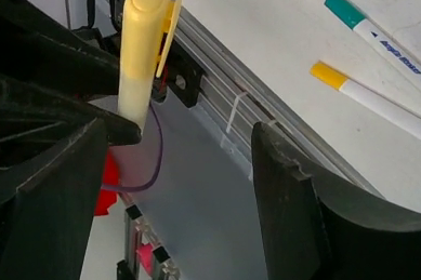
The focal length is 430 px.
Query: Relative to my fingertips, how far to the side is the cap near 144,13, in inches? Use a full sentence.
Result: The lateral offset of the cap near 144,13 from the gripper fingertips is 0.4 inches to the left.
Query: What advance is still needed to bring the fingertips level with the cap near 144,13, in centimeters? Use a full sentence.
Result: Along where the gripper points, the separation between its tips and the cap near 144,13 is 2.3 centimeters.
